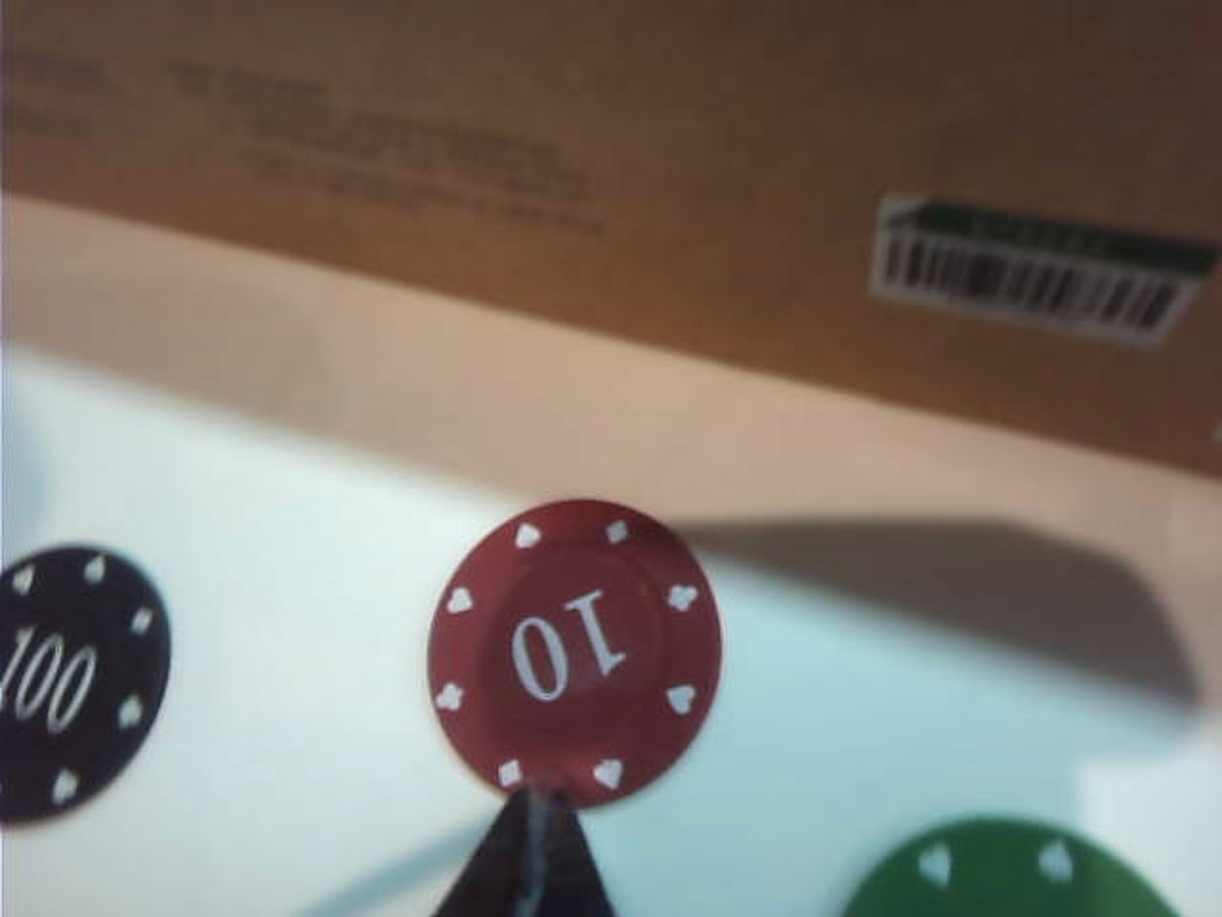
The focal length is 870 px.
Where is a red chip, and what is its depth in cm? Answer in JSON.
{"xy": [575, 640], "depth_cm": 11.3}
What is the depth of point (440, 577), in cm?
12.0
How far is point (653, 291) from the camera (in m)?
0.111
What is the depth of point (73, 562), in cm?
13.1
